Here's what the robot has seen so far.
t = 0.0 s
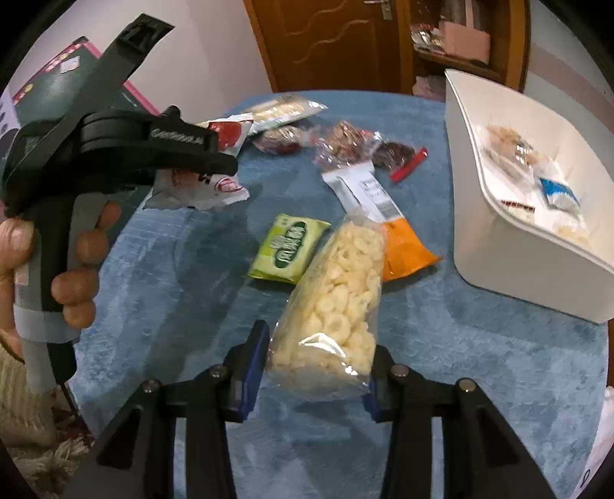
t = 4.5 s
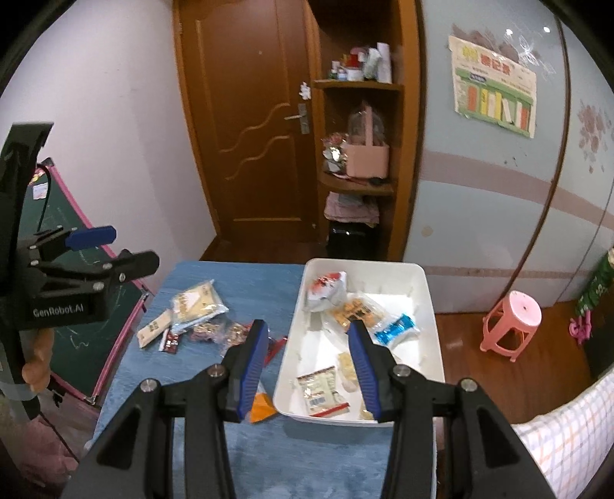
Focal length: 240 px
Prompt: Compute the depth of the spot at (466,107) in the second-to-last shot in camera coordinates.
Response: 23.8 cm

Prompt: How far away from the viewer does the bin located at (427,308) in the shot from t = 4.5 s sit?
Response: 39.0 cm

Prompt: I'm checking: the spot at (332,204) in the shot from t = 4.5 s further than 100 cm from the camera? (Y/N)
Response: Y

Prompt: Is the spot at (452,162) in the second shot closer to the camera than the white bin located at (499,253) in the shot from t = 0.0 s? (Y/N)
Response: N

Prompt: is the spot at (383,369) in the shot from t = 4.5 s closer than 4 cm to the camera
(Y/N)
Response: N

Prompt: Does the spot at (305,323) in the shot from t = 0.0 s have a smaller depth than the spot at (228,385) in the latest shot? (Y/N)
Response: N

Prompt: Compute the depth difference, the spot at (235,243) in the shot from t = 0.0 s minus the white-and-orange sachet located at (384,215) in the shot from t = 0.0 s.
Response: 3.9 cm

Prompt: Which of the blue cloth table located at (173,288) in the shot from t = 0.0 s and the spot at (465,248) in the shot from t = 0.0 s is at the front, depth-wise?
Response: The spot at (465,248) in the shot from t = 0.0 s

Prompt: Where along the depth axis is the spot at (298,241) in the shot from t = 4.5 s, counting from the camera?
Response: 179.8 cm

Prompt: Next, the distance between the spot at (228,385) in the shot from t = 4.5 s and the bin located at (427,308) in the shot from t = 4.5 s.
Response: 40.9 cm

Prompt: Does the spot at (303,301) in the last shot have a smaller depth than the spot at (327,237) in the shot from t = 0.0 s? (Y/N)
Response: N

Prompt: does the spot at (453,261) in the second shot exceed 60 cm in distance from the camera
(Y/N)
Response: Y

